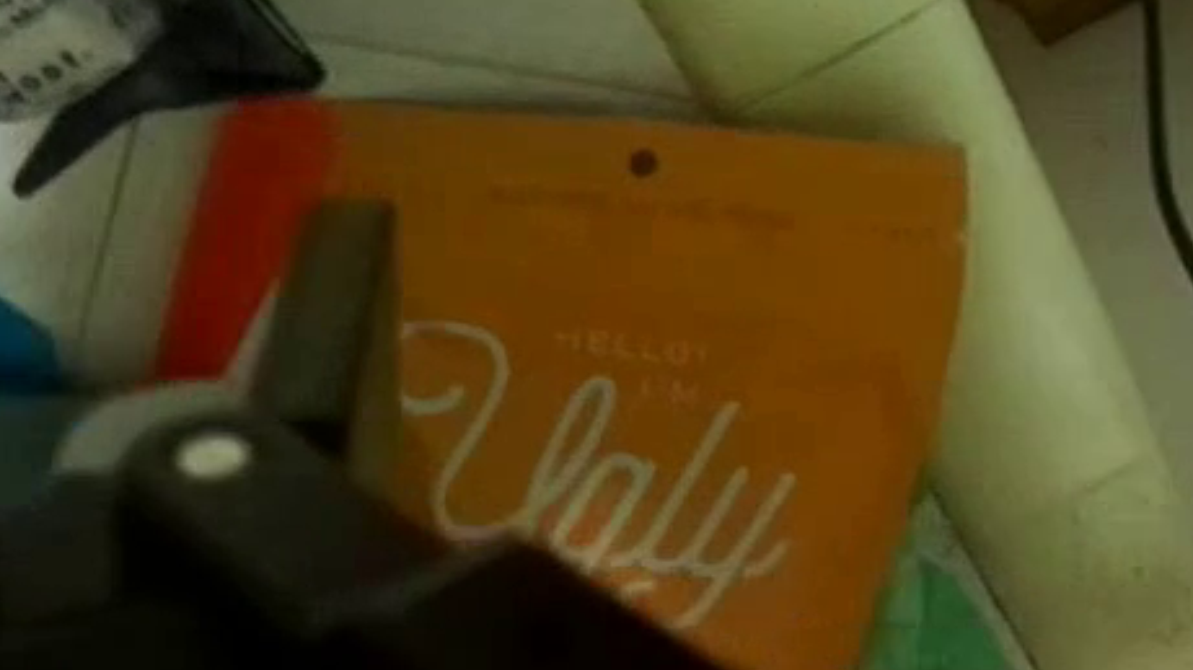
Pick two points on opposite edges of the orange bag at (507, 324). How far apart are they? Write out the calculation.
Physical span ≈ 15.3 cm
Edge pixels: (192, 235), (926, 442)
Apparent span = √((926 − 192)² + (442 − 235)²) = 763 px
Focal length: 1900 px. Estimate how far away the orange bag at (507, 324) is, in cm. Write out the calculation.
Depth = focal length × physical span ÷ apparent span = 1900 × 15.3 ÷ 763 = 38.1 cm
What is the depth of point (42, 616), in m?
0.111
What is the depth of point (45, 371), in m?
0.378
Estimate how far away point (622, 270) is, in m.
0.375
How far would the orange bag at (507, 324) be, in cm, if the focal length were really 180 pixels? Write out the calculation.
Depth = focal length × physical span ÷ apparent span = 180 × 15.3 ÷ 763 = 3.6 cm
